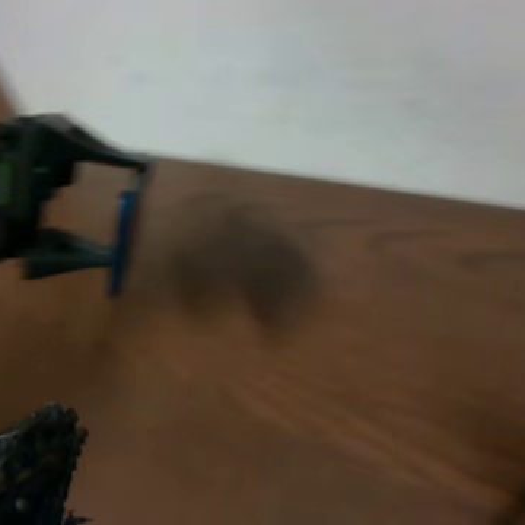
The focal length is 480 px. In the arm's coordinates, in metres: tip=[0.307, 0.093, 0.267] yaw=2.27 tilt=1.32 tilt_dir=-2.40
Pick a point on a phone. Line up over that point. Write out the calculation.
Phone: pixel (126, 235)
Where the gripper would land: below the image
Gap right in the image ≈ -0.123 m
Gap up in the image ≈ 0.195 m
Image right, in the arm's axes = (cos(yaw), sin(yaw)) = (cos(2.27), sin(2.27)) = (-0.644, 0.765)
Image up, in the arm's axes = (-sin(yaw), cos(yaw)) = (-0.765, -0.644)
Move = gap right * image right + gap up * image up = -0.123 * (-0.644, 0.765) + 0.195 * (-0.765, -0.644) = (-0.070, -0.220) m
New position = tip + move = (0.307, 0.093) + (-0.070, -0.220) = (0.237, -0.127) m
Distance to move = sqrt((-0.070)^2 + (-0.220)^2) = 0.231 m
Lined up to begin with (within 0.02 m)? 0.231 >= 0.02, so no
